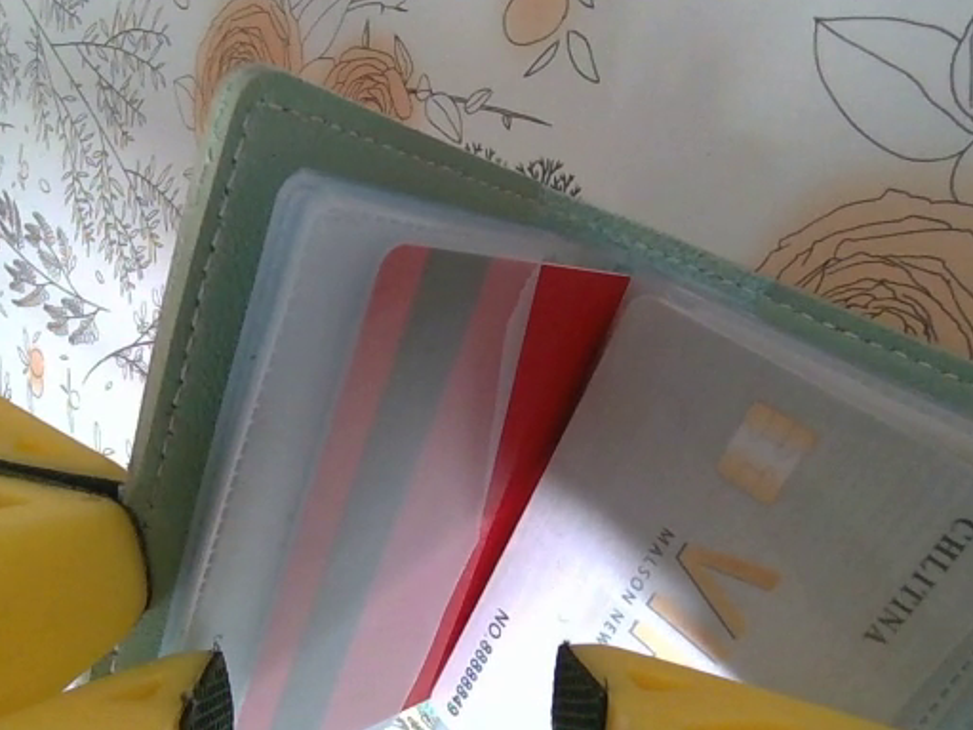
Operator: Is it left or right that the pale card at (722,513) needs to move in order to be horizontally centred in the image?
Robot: left
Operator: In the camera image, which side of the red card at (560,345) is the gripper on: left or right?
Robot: left
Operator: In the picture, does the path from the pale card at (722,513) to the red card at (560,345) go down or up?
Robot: up
